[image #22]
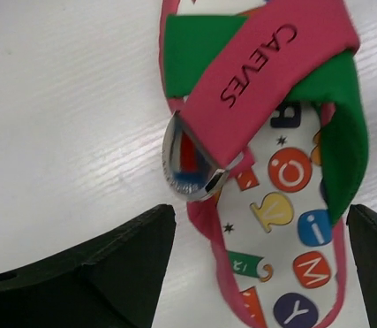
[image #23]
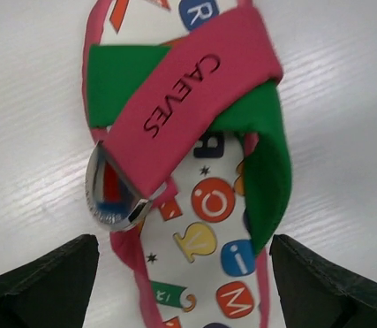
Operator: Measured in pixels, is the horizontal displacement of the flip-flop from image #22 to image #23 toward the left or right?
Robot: left
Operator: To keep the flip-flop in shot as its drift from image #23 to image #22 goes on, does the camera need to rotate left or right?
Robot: right
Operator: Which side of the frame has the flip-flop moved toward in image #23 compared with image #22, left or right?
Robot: left
